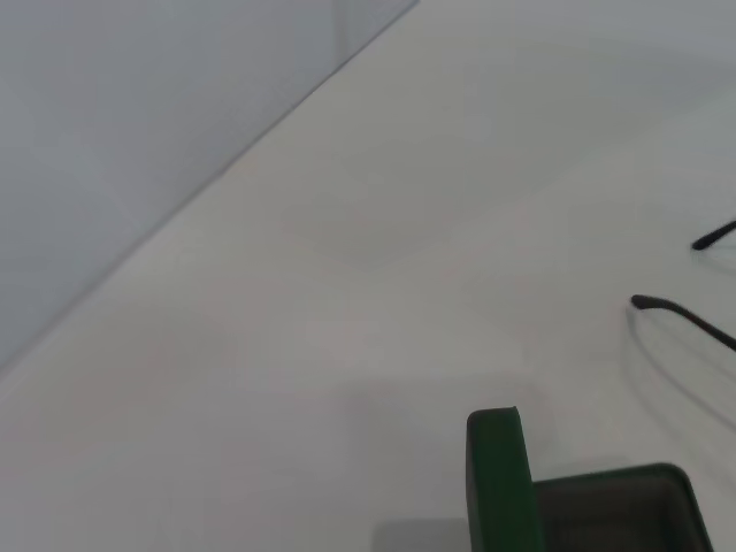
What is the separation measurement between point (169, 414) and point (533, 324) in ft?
0.700

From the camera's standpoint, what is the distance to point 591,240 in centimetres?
42.3

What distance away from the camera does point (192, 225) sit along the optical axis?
0.490 meters

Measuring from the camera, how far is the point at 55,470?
1.302 feet

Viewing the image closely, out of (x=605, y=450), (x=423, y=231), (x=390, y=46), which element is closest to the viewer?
(x=605, y=450)

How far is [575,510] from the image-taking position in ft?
1.046

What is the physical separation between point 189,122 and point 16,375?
193 millimetres

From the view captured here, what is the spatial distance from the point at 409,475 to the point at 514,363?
0.083 meters

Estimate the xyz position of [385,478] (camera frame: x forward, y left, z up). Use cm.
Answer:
(35.8, -1.3, -10.2)

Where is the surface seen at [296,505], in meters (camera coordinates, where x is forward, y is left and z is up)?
(0.360, 0.033, -0.116)

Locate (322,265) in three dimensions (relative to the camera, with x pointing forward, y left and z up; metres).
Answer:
(0.449, 0.024, 0.009)

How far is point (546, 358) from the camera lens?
0.381 metres

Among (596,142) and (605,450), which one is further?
(596,142)

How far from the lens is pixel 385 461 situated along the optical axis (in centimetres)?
36.4

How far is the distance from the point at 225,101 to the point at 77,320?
17.5 centimetres

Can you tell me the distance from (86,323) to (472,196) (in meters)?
0.264

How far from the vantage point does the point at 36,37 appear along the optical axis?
13.85 inches

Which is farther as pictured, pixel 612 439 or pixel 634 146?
pixel 634 146

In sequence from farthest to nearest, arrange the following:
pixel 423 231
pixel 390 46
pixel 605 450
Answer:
pixel 390 46, pixel 423 231, pixel 605 450

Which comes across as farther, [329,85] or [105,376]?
[329,85]

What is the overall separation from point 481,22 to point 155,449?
0.417 meters

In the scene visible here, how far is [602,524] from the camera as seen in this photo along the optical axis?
1.047 feet

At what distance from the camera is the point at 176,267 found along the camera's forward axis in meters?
0.470
